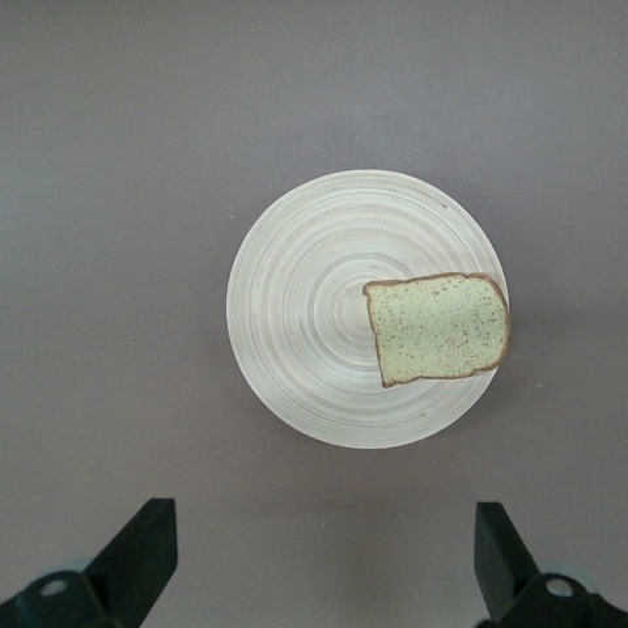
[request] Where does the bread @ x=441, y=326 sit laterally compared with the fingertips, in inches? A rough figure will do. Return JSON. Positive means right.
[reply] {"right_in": 4}
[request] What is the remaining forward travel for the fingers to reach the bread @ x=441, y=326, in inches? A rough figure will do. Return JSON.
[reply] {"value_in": 14}
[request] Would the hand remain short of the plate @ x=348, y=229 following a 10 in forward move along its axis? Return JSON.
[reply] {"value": true}
